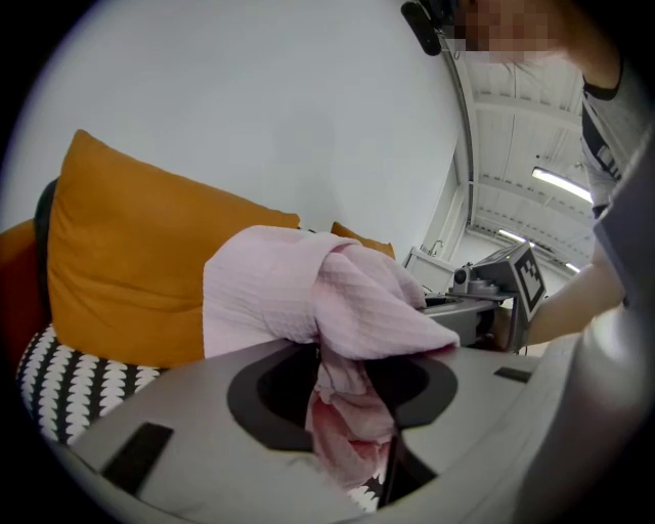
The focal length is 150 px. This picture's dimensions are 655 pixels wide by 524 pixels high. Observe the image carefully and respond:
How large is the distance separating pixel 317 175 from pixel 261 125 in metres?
0.261

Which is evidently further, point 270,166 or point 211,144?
point 270,166

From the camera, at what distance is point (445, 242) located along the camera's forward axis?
2.690 metres

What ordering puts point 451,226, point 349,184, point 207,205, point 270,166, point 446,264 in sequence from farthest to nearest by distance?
point 451,226 > point 446,264 > point 349,184 > point 270,166 > point 207,205

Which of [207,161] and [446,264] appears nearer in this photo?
[207,161]

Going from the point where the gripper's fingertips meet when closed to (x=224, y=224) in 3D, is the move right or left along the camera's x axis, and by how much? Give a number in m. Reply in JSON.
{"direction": "left", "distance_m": 0.201}

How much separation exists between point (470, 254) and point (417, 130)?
16.680 feet

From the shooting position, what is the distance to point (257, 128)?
35.7 centimetres

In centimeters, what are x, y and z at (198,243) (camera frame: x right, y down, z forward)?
(-22.4, -2.7, 20.3)

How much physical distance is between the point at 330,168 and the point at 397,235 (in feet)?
2.419

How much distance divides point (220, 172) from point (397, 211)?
0.975 metres

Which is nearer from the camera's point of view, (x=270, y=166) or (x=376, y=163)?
(x=270, y=166)

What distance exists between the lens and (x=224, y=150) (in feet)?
1.088

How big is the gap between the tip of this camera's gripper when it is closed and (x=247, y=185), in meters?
0.501

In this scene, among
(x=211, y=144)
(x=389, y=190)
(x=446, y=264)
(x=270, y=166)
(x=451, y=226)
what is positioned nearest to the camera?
(x=211, y=144)

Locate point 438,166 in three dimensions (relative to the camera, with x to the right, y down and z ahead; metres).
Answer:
(0.988, -0.892, 1.175)

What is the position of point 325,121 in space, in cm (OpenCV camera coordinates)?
(-3.4, -52.4, 46.7)

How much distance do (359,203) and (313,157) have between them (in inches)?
12.24

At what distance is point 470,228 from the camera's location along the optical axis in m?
4.089

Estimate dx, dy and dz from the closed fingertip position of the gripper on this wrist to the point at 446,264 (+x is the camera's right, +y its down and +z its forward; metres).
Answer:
(0.938, -0.011, 1.030)

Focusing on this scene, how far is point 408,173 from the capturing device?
89.9 cm

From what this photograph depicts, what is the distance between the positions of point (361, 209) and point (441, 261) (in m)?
0.927

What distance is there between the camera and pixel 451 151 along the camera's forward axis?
4.222 feet

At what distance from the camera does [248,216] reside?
268mm

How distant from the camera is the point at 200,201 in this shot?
202 mm

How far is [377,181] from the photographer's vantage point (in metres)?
0.742
